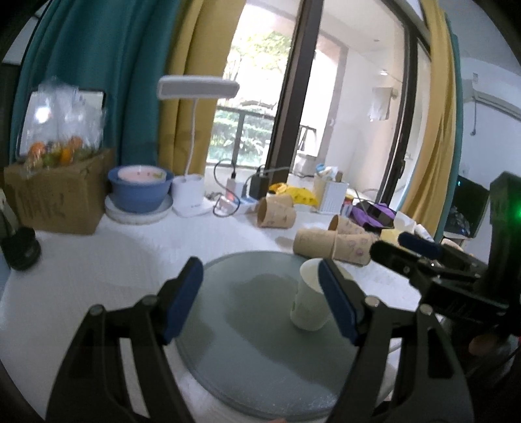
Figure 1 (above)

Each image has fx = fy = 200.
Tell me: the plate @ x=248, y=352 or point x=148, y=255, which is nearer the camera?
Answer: plate @ x=248, y=352
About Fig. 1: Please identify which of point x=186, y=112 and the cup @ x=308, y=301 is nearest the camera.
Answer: cup @ x=308, y=301
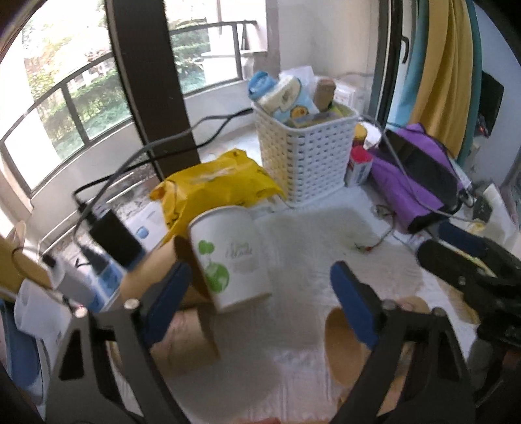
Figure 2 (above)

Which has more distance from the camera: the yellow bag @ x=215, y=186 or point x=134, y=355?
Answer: yellow bag @ x=215, y=186
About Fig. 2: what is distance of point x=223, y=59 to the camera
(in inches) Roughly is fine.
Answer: 59
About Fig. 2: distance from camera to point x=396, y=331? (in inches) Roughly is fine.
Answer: 2
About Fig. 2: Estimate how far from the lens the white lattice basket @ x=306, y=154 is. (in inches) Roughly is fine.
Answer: 8
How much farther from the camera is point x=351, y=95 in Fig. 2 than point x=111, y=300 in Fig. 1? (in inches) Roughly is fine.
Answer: 47
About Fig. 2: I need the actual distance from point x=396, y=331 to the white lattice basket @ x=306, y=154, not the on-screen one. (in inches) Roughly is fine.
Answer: 7
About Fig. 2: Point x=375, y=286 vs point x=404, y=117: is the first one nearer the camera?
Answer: Yep.
